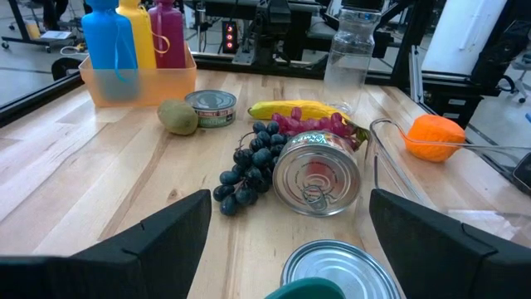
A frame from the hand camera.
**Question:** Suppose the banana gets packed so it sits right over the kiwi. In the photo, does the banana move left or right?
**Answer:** left

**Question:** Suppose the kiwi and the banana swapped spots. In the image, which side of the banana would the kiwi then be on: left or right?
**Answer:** right

